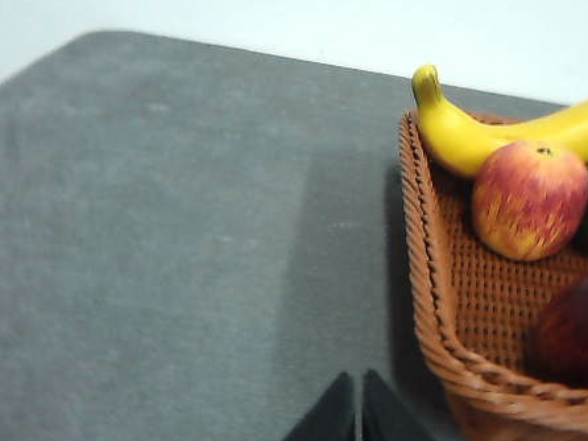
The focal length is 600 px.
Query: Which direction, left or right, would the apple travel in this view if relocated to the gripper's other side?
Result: Left
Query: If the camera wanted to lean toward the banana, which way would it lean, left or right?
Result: Right
